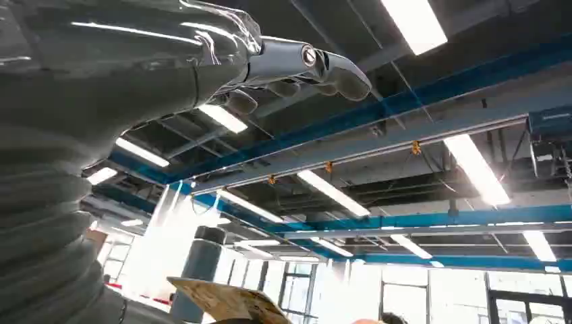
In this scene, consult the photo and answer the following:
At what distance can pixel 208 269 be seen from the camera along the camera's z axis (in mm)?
621
